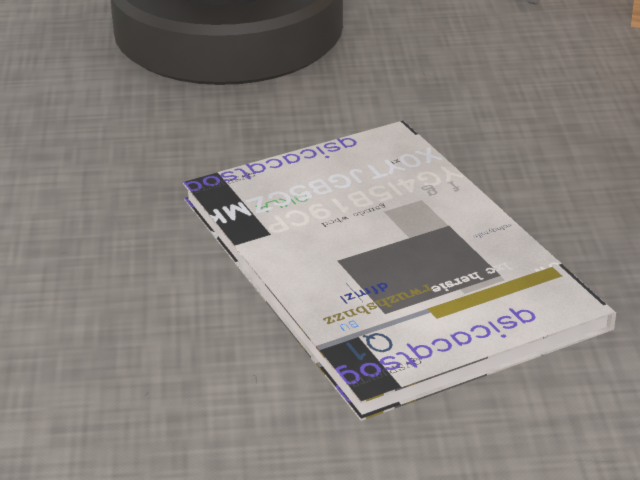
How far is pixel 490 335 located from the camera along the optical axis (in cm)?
59.2

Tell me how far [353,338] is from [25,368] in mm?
132

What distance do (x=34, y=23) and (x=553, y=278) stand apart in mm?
366

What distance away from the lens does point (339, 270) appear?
0.628m

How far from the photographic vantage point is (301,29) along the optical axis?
30.47 inches

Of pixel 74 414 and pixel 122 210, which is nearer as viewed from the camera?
pixel 74 414

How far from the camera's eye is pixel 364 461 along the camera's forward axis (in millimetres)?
548

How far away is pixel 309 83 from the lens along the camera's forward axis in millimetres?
780

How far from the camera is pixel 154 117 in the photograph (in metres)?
0.753

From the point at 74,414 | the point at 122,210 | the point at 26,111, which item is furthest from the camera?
the point at 26,111

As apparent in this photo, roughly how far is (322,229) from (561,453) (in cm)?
15.9

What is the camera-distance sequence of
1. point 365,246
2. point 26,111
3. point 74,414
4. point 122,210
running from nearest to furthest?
point 74,414, point 365,246, point 122,210, point 26,111

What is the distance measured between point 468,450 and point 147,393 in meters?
0.127

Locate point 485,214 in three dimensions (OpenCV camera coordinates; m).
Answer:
(0.074, -0.011, 0.662)

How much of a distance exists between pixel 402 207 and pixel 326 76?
0.143 meters

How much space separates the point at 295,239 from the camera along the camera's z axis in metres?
0.647

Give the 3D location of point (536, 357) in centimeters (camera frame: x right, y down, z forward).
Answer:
(8.7, 4.7, 59.6)

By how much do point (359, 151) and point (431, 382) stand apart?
16.4 centimetres

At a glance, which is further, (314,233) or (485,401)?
(314,233)

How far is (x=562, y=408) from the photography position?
1.872 feet

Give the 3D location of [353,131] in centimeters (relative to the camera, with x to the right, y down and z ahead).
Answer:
(1.7, -5.4, 74.0)

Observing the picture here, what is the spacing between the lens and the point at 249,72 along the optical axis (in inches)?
30.44

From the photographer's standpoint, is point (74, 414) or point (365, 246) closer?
point (74, 414)
